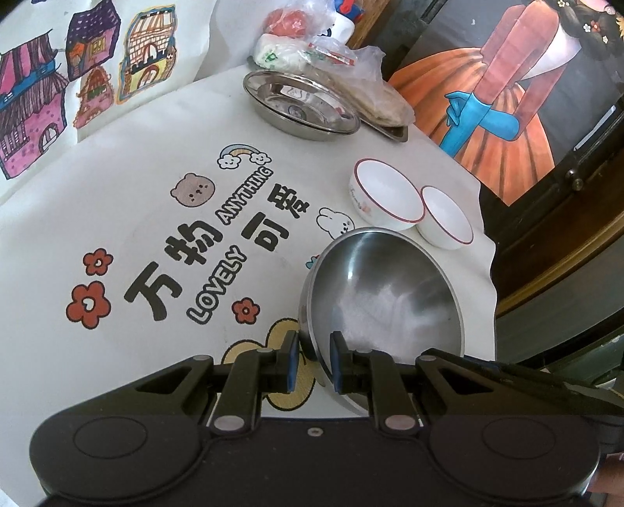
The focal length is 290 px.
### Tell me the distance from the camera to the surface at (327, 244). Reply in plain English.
About 0.259 metres.

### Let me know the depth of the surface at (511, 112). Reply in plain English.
Roughly 0.643 metres from the viewpoint.

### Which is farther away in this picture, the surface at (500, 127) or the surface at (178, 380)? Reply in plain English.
Farther: the surface at (500, 127)

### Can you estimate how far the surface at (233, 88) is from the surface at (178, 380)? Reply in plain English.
Estimated: 0.392 metres.

